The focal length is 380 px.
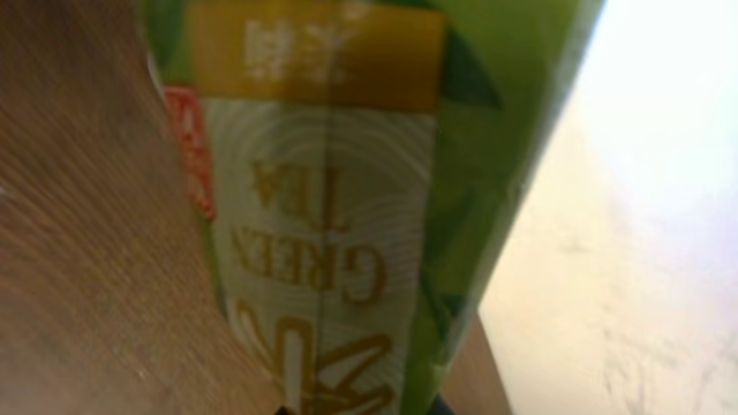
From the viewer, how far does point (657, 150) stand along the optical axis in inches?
7.47

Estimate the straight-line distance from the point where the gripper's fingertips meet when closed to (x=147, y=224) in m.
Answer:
0.114

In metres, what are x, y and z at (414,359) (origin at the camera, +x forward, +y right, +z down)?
(0.064, 0.008, 0.026)

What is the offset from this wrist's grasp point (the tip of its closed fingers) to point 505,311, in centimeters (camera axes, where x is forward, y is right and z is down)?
(26.9, 13.7, 6.8)

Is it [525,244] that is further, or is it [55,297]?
[525,244]

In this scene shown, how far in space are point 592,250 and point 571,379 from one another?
0.186 m

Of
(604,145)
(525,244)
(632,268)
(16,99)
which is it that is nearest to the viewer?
(16,99)

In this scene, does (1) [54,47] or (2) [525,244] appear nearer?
(1) [54,47]

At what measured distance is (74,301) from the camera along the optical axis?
141mm

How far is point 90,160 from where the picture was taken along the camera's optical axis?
0.140 m

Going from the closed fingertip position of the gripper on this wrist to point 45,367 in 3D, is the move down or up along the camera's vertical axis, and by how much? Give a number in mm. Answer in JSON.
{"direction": "down", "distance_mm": 25}

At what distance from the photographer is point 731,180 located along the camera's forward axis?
0.585 feet

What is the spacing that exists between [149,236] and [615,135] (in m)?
0.234

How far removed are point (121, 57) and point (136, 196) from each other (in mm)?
55

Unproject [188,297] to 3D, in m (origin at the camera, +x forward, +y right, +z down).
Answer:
(0.172, -0.082, 0.042)

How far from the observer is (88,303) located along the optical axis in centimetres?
14.4

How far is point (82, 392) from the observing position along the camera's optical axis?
0.480ft

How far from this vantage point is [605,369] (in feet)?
1.060

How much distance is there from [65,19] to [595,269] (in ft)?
1.045

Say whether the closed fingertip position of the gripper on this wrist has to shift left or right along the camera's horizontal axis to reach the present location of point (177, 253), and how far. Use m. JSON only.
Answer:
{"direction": "left", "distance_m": 0.084}

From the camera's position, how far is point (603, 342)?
0.998 feet

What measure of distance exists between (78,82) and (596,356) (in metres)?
0.397

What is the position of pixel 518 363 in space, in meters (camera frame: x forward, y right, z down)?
(0.410, 0.168, 0.174)

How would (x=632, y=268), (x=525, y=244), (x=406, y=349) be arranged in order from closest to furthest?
(x=406, y=349) → (x=632, y=268) → (x=525, y=244)

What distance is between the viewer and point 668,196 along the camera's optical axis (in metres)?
0.201

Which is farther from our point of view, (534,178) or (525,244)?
(525,244)
